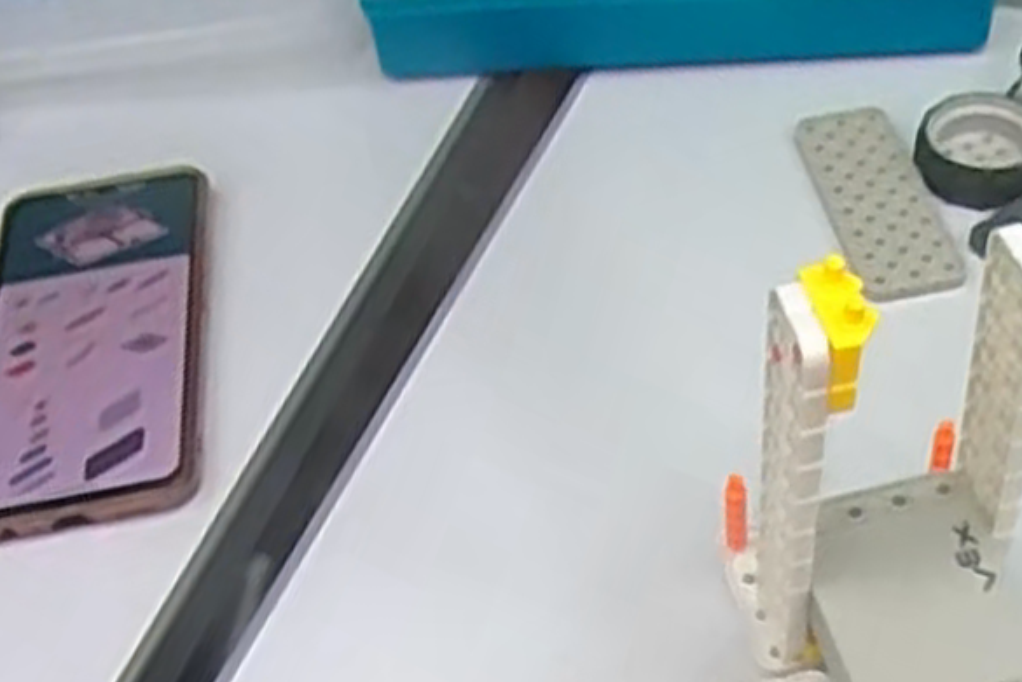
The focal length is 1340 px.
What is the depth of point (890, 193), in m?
0.495
